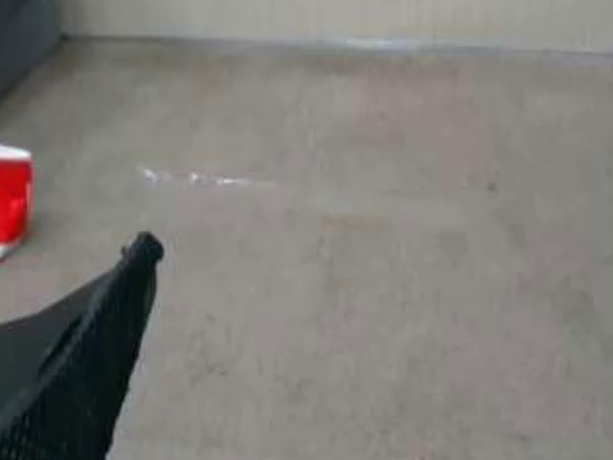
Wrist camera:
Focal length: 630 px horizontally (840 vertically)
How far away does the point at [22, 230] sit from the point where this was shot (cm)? ~88.6 centimetres
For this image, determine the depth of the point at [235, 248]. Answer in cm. ~83.5 centimetres
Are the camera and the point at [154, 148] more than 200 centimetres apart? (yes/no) no
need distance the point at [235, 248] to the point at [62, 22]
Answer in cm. ~79.2 centimetres
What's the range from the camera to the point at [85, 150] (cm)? ~106.8 centimetres
